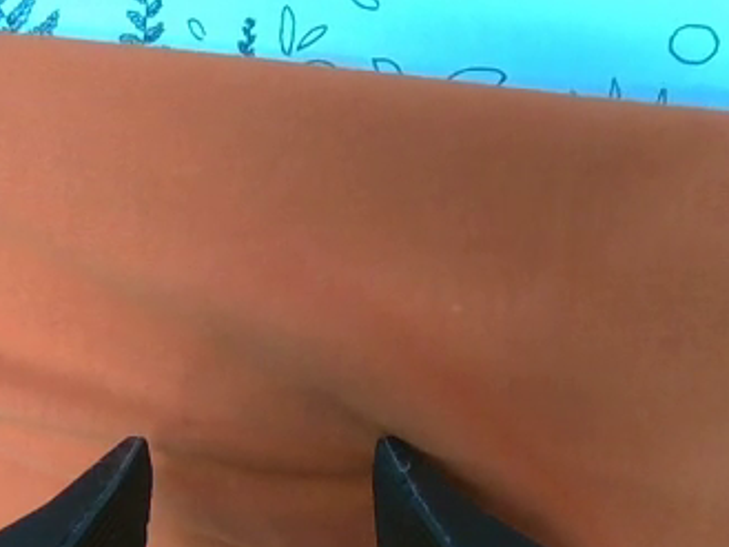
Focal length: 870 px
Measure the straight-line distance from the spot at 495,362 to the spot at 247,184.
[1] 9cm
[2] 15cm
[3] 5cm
[3] 5cm
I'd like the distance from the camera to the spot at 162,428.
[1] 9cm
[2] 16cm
[2] 16cm
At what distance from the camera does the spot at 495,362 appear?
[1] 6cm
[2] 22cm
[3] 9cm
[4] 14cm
[4] 14cm
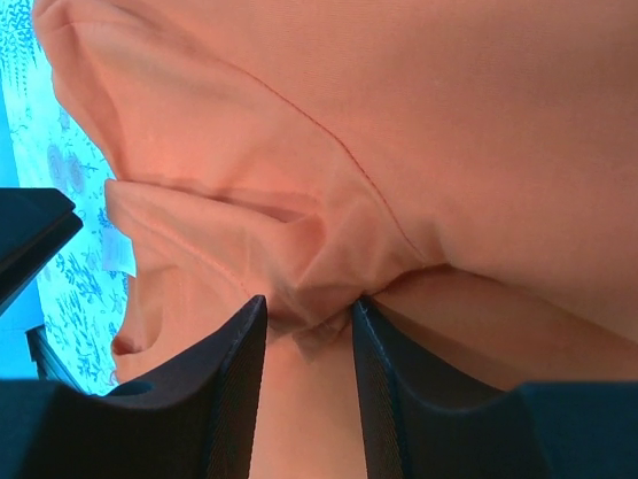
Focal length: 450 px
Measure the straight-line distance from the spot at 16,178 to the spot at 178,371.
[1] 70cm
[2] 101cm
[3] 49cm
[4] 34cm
[3] 49cm
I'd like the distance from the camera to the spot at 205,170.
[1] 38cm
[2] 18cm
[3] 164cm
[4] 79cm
[2] 18cm
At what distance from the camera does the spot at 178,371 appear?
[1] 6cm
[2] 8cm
[2] 8cm
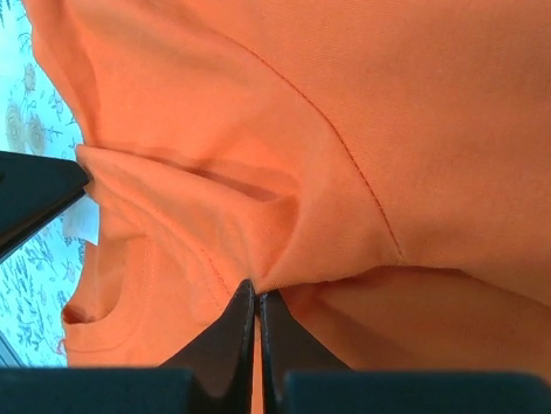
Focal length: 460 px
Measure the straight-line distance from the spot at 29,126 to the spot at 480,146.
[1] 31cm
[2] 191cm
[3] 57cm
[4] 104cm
[1] 31cm
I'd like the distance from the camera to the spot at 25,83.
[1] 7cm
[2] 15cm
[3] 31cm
[3] 31cm
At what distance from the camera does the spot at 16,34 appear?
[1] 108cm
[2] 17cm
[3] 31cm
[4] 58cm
[3] 31cm
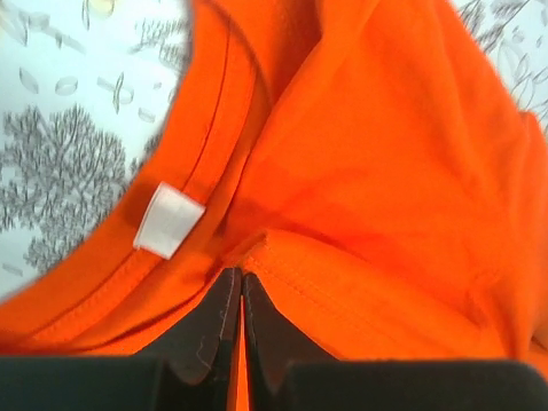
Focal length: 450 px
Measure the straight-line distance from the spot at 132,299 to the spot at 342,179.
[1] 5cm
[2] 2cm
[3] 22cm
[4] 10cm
[4] 10cm
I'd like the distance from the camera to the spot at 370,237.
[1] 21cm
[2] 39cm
[1] 21cm
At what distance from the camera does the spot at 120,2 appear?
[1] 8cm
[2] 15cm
[2] 15cm
